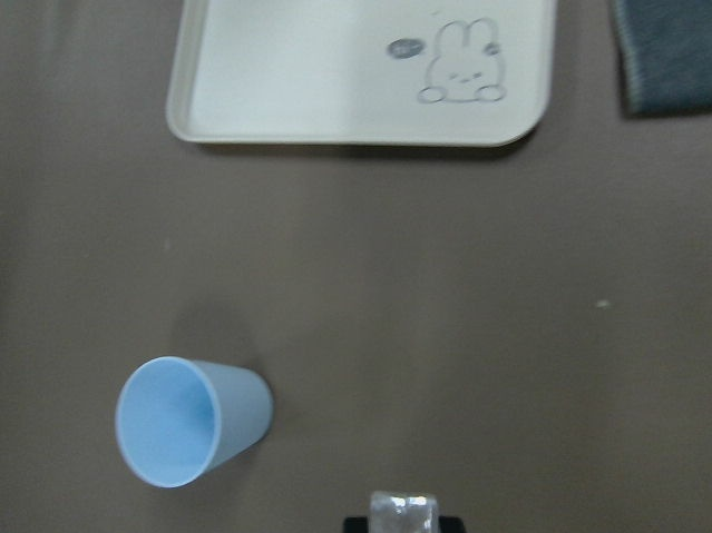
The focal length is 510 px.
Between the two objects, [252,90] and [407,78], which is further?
[252,90]

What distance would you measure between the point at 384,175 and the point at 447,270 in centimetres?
8.5

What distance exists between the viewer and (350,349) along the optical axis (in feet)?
1.198

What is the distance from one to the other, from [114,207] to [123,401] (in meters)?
0.219

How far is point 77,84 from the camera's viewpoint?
0.508 m

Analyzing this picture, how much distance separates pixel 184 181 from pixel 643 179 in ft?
1.142

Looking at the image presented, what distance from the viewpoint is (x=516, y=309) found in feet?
1.082

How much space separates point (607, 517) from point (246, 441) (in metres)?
0.225

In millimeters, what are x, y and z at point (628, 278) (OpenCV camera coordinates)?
(164, 7, 309)

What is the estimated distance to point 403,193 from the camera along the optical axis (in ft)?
1.211

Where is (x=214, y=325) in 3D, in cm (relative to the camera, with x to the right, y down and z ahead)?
(-11.2, 4.7, 40.9)

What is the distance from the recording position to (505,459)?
31.8 centimetres

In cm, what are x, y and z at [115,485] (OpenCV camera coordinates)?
(-19.6, 17.9, 41.9)

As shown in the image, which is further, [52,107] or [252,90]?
[52,107]

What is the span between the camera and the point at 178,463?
318 mm

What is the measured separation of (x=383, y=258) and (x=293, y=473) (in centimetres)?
16.6

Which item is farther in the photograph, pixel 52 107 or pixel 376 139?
pixel 52 107

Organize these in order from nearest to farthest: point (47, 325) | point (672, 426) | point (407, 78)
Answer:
point (672, 426) → point (407, 78) → point (47, 325)

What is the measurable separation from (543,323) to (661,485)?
0.109 meters

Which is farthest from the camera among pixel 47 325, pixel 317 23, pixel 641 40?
pixel 47 325

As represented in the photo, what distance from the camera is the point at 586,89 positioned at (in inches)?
13.17

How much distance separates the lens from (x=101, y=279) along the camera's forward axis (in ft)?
1.502

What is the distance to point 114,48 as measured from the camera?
1.633 ft
